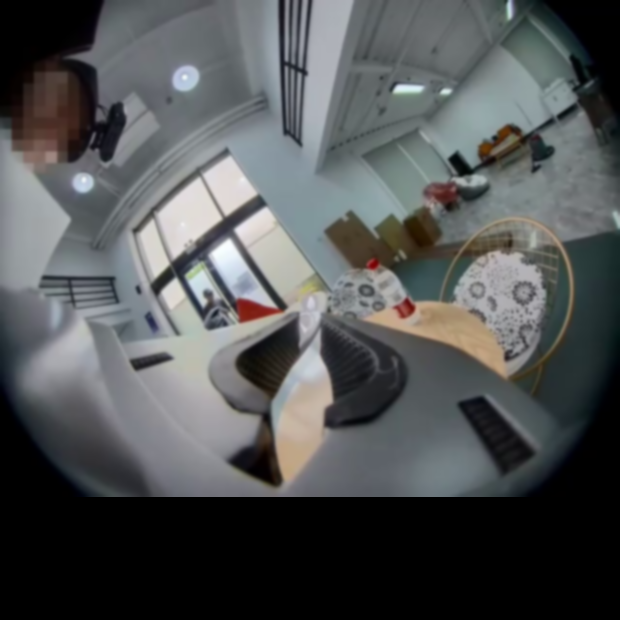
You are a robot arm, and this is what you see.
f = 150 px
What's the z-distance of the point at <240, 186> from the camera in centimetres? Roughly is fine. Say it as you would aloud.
two hundred ninety-three centimetres
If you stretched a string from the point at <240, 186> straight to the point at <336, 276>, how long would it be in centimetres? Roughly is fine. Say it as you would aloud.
two hundred seventy-six centimetres
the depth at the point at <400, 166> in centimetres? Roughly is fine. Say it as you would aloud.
three hundred seven centimetres
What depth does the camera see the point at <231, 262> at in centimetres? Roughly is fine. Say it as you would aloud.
two hundred seventy-six centimetres
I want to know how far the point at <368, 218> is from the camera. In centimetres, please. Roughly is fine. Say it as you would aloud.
two hundred seventy-seven centimetres
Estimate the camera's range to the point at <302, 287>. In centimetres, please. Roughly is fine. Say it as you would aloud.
two hundred seventy-nine centimetres
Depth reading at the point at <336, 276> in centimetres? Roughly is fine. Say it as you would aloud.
two hundred sixty centimetres
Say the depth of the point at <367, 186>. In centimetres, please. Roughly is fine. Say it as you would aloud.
two hundred eighty-seven centimetres
